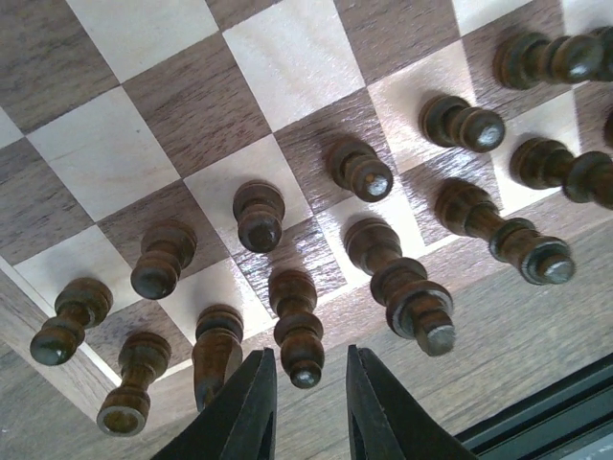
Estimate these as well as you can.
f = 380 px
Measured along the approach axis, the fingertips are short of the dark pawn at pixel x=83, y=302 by 23 mm.
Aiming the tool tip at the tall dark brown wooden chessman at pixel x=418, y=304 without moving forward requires 24 mm to the right and 21 mm up.
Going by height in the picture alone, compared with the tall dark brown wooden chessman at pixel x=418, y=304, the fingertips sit lower.
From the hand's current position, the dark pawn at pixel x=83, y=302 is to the left.
